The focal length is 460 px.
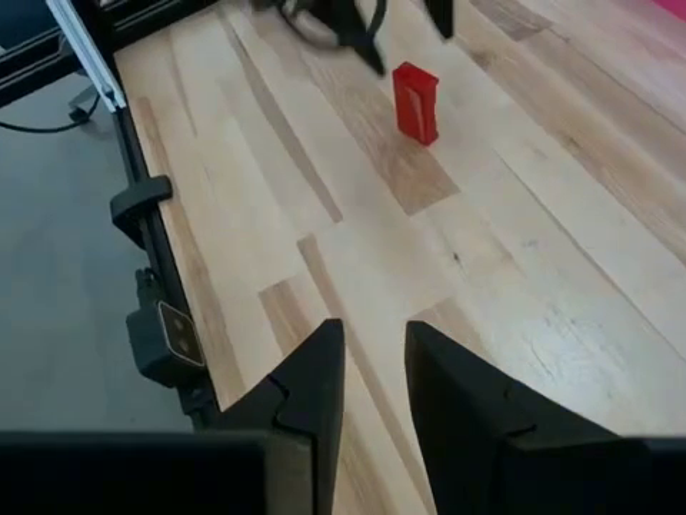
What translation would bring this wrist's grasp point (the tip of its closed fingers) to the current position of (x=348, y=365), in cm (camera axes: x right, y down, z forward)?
(-0.5, 5.5, 20.7)

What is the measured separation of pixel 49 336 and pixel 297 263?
1472mm

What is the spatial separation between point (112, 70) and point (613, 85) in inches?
20.98

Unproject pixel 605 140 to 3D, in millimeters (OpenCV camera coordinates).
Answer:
(204, -91, 364)

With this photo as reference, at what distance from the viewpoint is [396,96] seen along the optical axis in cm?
38.1

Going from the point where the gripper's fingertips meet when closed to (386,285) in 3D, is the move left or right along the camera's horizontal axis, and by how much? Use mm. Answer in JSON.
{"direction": "right", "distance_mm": 24}

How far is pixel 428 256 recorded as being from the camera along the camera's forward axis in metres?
0.345

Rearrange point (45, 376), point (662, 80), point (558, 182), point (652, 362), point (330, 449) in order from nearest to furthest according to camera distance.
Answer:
point (330, 449) < point (652, 362) < point (558, 182) < point (662, 80) < point (45, 376)

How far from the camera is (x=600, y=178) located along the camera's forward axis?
35.0cm

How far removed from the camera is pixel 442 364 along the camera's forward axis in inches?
3.18

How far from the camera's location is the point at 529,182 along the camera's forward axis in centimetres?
35.9

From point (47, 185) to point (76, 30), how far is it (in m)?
1.636

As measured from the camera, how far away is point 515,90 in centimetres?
40.7

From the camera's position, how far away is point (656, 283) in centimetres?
30.4

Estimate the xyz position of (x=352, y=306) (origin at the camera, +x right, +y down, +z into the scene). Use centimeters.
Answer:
(0.6, 3.6, 33.7)

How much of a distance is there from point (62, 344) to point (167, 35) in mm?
1258

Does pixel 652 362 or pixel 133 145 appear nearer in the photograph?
pixel 652 362

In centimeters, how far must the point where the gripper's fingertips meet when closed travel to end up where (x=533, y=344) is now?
22.6

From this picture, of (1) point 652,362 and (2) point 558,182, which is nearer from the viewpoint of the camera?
(1) point 652,362

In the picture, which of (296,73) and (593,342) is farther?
(296,73)

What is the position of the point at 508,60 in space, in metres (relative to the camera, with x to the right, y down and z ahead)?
(0.151, -0.180, 0.425)

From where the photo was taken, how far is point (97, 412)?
131.6 cm

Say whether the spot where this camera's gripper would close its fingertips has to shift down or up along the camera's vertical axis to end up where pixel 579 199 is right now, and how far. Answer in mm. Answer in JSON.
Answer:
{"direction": "up", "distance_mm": 62}

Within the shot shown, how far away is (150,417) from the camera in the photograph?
1280mm

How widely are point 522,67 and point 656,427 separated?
0.308 m

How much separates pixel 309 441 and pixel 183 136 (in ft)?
1.510

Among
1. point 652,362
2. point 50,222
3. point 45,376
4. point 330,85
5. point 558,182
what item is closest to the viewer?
point 652,362
